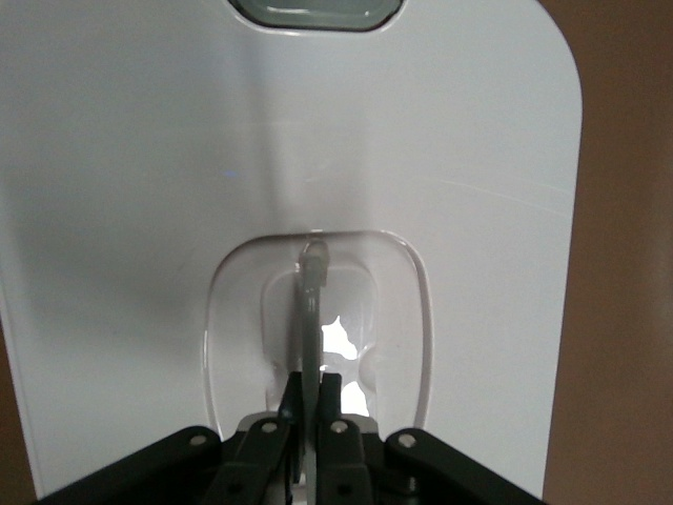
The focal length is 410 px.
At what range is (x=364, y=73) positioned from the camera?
14.7cm

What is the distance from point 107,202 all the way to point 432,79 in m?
0.12

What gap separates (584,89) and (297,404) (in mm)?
347

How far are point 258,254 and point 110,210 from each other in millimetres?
55

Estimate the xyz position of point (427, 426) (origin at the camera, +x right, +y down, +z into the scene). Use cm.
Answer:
(4.2, 8.2, 19.6)

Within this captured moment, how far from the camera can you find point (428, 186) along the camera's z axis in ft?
0.55

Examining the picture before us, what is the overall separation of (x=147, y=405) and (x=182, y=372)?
0.02m

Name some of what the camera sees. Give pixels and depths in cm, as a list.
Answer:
- thin handle bar (310, 316): 16.6 cm

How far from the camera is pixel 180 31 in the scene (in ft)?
0.43

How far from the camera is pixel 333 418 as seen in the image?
0.12m

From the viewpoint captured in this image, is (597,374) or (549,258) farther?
(597,374)

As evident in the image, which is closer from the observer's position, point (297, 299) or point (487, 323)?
point (297, 299)

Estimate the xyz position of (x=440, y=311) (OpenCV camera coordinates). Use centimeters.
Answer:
(4.6, 2.5, 18.7)

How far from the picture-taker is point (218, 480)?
0.291 ft

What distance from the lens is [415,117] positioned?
15.5 cm

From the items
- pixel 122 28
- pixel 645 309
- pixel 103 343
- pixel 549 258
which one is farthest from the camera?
pixel 645 309

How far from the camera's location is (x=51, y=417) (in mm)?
155

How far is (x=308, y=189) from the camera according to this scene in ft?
0.53
